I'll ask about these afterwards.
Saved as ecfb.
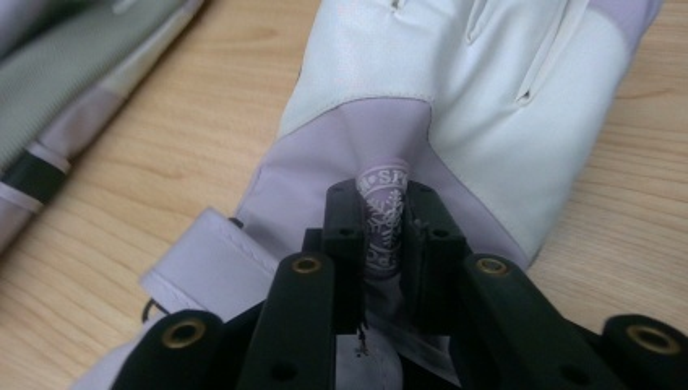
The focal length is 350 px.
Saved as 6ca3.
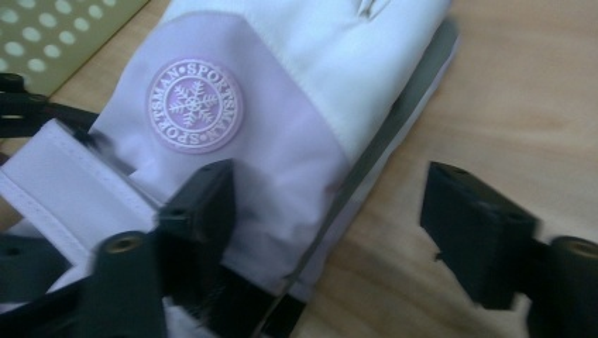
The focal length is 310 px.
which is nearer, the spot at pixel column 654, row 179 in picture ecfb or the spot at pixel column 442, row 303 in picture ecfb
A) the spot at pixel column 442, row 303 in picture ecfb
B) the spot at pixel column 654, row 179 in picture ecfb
A)
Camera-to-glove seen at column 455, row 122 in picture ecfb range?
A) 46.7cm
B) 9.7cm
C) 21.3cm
B)
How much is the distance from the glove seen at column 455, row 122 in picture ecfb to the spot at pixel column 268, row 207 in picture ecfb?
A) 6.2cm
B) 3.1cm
A)
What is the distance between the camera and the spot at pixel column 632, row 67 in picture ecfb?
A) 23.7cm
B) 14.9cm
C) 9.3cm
B)
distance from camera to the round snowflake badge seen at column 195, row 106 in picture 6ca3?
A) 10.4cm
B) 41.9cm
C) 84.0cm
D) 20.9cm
A)
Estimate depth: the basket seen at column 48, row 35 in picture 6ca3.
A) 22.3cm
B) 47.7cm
A)
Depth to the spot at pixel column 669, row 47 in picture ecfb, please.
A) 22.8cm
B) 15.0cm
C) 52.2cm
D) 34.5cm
B)
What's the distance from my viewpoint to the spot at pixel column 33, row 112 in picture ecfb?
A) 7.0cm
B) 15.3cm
B)
